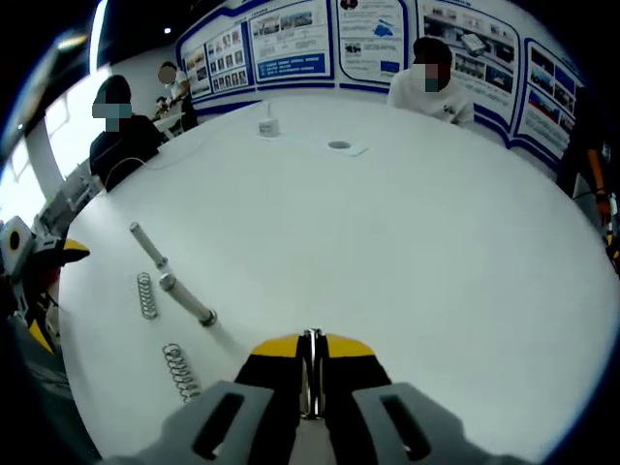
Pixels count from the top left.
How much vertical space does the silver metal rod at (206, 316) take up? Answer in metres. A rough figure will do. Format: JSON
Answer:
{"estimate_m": 0.06}
